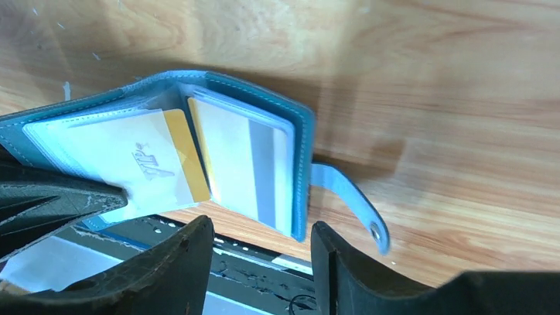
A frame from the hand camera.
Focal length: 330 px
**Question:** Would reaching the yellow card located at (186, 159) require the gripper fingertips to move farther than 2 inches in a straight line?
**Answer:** Yes.

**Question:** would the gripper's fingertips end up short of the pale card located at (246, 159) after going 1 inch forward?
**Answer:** Yes.

